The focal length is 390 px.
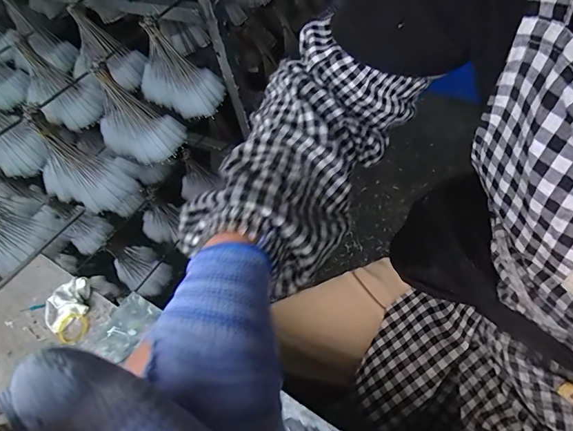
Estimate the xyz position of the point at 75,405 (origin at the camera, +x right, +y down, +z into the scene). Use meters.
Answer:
(-0.049, 0.044, 0.093)

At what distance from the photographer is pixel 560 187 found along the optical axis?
0.693 feet

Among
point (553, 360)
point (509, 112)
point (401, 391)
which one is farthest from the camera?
point (401, 391)

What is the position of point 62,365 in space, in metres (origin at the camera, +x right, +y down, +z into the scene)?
(-0.055, 0.037, 0.100)

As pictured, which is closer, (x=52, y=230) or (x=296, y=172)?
(x=296, y=172)

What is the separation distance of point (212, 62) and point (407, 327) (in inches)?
31.83

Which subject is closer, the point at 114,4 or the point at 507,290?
the point at 507,290

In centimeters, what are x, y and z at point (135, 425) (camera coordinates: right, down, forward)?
(-3.5, 4.8, 9.2)

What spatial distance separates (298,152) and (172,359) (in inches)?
6.81

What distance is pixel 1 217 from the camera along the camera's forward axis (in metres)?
0.617

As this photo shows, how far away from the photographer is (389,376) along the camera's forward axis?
1.402 ft

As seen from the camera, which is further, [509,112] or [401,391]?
[401,391]

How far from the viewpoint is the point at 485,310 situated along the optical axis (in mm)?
389

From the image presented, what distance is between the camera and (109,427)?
9.0cm

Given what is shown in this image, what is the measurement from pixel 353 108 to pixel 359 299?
25.9 centimetres

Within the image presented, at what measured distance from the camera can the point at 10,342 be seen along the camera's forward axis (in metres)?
0.426

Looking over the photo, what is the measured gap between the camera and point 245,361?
177 millimetres

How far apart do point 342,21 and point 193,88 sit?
0.562 meters

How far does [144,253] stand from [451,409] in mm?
837

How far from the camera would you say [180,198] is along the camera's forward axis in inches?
47.45

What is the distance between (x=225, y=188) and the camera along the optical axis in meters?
0.239

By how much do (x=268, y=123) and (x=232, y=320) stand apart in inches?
6.54

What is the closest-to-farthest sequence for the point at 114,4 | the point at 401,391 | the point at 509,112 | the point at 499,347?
the point at 509,112
the point at 499,347
the point at 401,391
the point at 114,4
